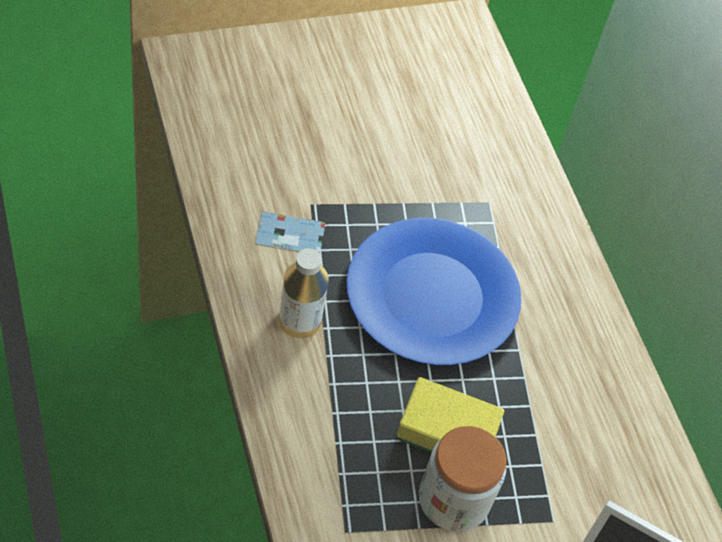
In camera coordinates, the sponge at (443, 414) has a depth of 5.2 ft.
Seen from the camera, the plate at (433, 291) lies at a depth of 5.6 ft.
The 3D distance between the jar at (462, 478) and the sponge at (443, 414) comes to 0.5 ft.
Measured from the camera, the jar at (462, 478) is 4.8 ft away.
The camera is separated from the card at (290, 232) by 5.7 ft.
The distance from the camera to the surface at (316, 181) is 5.9 ft.
